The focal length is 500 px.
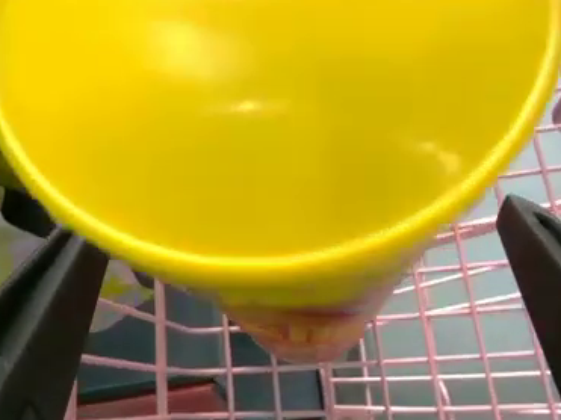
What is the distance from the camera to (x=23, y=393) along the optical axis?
0.075m

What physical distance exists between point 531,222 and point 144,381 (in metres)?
0.322

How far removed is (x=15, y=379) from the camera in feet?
0.238

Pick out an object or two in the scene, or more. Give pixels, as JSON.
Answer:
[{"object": "yellow lid", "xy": [268, 94]}]

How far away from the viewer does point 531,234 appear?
0.349ft

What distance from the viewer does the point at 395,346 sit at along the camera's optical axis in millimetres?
808

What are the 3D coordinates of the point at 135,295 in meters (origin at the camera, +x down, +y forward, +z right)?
(0.063, 0.356, -0.107)

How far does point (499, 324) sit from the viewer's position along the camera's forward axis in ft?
2.595

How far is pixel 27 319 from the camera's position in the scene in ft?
0.268

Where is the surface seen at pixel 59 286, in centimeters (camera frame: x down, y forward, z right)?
(1.4, 8.9, -4.1)

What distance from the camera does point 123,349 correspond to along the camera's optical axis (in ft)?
1.227

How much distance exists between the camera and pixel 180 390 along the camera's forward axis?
355 millimetres
